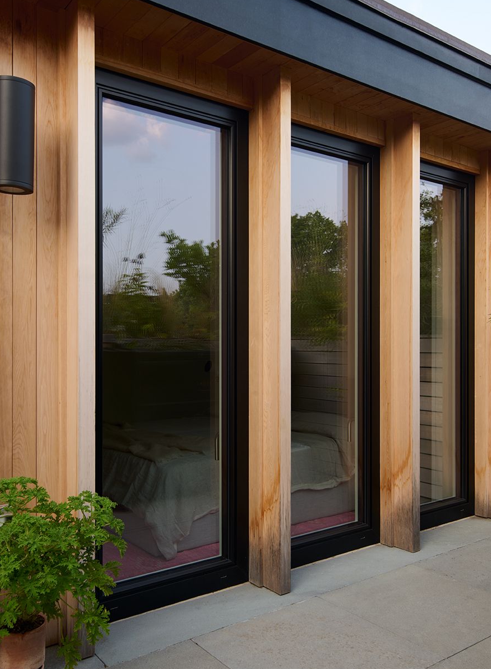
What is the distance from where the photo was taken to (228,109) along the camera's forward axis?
2.97m

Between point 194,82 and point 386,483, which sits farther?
point 386,483

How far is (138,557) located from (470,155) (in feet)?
11.0

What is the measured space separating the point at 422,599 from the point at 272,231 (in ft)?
6.19

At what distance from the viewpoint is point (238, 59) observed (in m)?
2.78

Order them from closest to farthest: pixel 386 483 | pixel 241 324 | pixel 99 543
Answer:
pixel 99 543
pixel 241 324
pixel 386 483

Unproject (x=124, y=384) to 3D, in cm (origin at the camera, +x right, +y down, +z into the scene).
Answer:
(-53, 22, 265)

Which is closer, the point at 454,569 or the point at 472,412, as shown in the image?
the point at 454,569

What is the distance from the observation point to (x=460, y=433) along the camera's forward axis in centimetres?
418

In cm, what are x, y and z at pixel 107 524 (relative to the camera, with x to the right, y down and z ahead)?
(-48, 66, 211)

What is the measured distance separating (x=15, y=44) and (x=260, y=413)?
6.25 ft

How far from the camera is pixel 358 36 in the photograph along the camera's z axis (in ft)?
9.60

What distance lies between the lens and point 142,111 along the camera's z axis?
8.90 ft

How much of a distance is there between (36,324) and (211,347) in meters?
0.90

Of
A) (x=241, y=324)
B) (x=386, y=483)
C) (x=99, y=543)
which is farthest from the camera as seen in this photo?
(x=386, y=483)

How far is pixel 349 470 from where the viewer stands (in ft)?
11.7

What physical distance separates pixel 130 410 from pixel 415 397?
5.58 feet

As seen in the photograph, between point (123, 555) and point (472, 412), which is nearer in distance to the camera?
point (123, 555)

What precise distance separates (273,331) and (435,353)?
166cm

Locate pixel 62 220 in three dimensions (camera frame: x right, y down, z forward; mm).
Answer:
(-729, -453, 2381)

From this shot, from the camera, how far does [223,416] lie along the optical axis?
3.01 meters

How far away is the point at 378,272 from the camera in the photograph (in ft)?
12.0

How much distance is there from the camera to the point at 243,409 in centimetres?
303
